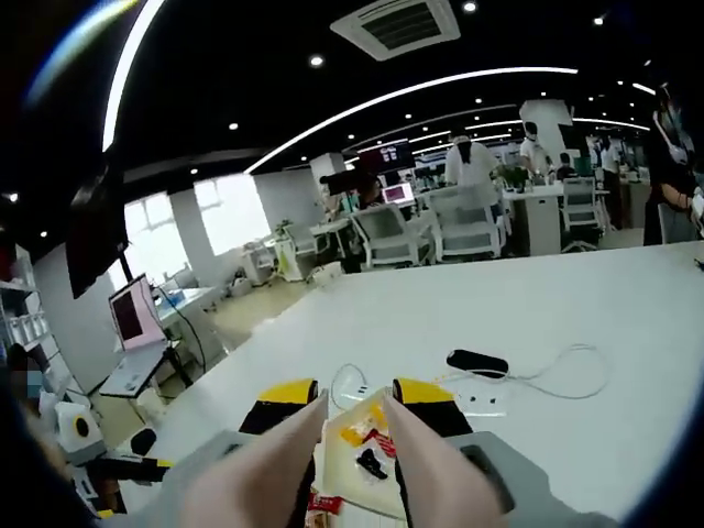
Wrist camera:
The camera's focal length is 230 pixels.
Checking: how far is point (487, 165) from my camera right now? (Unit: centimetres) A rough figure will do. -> 165
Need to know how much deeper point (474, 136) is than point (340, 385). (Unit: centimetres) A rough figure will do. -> 444
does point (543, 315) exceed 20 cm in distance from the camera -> Yes
